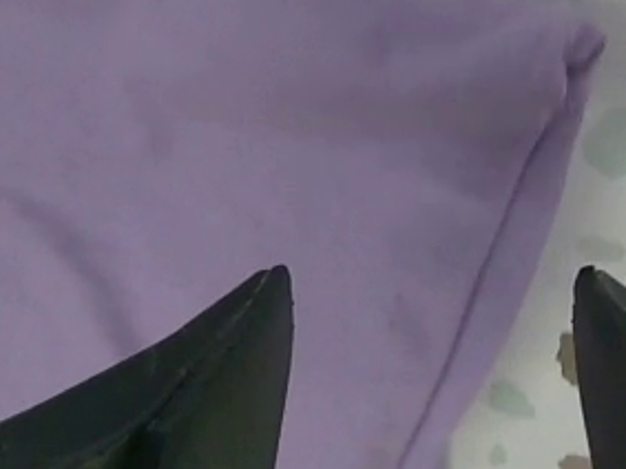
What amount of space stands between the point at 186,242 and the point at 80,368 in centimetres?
5.0

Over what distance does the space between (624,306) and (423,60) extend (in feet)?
0.23

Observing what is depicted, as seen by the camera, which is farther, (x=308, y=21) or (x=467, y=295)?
(x=467, y=295)

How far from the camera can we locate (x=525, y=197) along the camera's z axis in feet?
0.59

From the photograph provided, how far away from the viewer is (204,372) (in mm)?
101

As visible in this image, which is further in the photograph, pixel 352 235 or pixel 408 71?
pixel 352 235

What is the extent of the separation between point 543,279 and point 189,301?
0.09m

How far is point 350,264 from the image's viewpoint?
20.1 centimetres

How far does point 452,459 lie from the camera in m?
0.26

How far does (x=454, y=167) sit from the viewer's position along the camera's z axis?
7.07 inches

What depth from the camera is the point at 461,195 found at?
0.18 meters

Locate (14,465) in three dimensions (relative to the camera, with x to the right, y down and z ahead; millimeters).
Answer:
(-23, 18, 72)

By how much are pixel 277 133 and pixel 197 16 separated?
30 millimetres

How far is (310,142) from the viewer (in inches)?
7.42

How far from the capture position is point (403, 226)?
192 millimetres

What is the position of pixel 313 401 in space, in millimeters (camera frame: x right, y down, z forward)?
(1, 41, 222)

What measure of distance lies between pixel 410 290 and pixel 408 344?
1.4 cm

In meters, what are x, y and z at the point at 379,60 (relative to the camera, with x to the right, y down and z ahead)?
(0.013, -0.034, 0.171)

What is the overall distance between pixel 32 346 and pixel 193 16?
0.11m

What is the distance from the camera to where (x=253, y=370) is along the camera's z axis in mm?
123

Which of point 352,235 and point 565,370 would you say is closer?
point 352,235

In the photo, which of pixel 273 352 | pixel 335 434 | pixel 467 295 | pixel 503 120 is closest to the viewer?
pixel 273 352

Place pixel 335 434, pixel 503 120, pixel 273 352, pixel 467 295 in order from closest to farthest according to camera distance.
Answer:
pixel 273 352, pixel 503 120, pixel 467 295, pixel 335 434
